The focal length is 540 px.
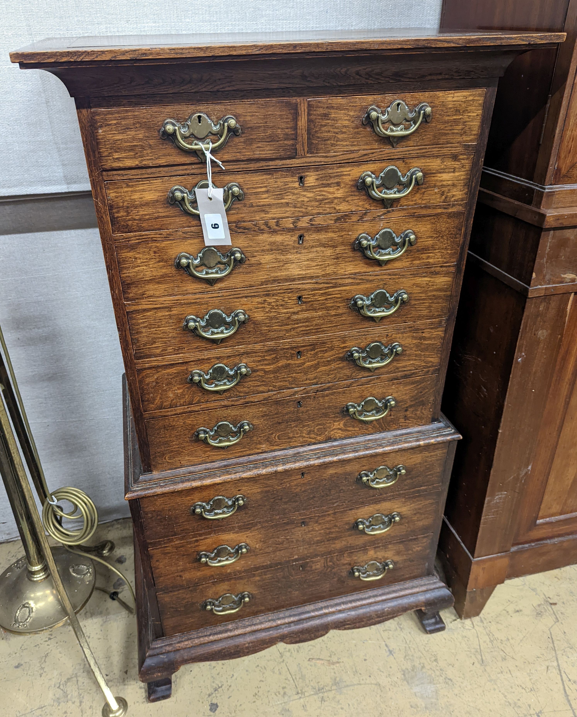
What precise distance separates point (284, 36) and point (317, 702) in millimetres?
1486

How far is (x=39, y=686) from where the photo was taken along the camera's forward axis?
1356 millimetres

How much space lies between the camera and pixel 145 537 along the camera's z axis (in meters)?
1.17

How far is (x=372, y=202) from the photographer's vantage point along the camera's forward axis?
982 mm

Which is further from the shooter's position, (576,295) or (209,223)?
(576,295)

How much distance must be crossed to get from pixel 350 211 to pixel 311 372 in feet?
1.10

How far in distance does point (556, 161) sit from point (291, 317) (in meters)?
0.57

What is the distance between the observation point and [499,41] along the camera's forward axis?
85cm

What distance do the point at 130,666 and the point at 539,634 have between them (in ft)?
3.60

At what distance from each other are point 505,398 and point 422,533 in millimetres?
429

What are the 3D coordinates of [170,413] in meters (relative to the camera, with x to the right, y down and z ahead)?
(-0.24, 0.11, 1.08)

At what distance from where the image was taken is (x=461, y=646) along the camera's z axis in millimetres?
1434

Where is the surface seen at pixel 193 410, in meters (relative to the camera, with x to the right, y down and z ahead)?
(-0.19, 0.10, 1.09)

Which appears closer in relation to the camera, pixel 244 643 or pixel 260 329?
pixel 260 329

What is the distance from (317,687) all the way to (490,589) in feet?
1.78

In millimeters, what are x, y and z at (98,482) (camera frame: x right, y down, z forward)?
(-626, 409, 1764)

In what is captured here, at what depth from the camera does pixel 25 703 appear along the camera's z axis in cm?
132

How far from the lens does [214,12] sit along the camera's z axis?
1.24m

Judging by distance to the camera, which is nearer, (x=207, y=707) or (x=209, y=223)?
(x=209, y=223)

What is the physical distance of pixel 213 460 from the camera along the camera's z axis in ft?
3.80

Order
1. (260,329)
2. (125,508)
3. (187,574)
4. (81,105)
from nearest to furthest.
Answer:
(81,105), (260,329), (187,574), (125,508)

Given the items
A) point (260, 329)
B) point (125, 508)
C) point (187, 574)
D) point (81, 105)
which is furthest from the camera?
point (125, 508)

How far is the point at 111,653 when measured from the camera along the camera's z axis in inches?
56.2
